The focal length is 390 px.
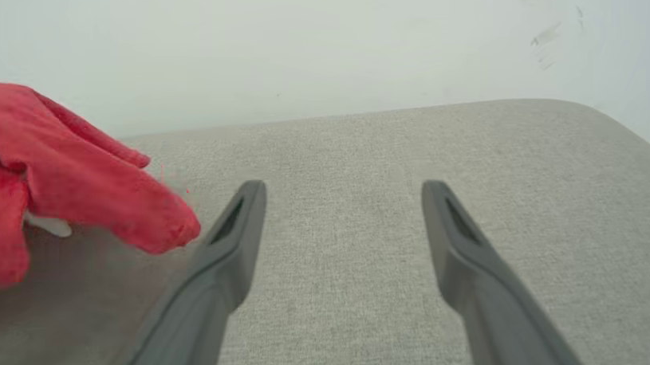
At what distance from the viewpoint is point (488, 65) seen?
622 millimetres

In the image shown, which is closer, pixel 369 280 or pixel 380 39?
pixel 369 280

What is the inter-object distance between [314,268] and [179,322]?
0.668ft

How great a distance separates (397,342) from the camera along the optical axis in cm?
22.3

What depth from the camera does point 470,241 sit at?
85mm

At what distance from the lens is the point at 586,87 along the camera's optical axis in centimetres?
63.8

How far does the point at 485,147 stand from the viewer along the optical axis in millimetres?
373

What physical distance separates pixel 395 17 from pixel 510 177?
1.175ft

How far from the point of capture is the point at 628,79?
629 mm

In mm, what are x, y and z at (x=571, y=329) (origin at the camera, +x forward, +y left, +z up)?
(218, -141, -85)

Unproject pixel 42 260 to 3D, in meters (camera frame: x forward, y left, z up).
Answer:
(0.302, 0.217, -0.060)

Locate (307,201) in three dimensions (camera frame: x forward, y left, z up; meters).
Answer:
(0.327, 0.015, -0.015)

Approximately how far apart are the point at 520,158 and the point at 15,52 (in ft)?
2.456

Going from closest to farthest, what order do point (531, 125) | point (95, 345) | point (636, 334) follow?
point (636, 334) → point (95, 345) → point (531, 125)

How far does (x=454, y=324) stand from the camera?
228 millimetres

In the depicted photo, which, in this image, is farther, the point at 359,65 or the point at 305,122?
the point at 359,65

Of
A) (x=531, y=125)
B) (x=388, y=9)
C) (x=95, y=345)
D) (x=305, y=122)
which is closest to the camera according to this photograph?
(x=95, y=345)

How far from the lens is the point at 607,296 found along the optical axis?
0.232 m

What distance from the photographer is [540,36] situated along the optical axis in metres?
0.593

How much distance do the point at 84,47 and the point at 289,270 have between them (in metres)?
0.563

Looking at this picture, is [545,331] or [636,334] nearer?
[545,331]

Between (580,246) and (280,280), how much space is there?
0.209 metres

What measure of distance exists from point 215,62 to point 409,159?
0.400m
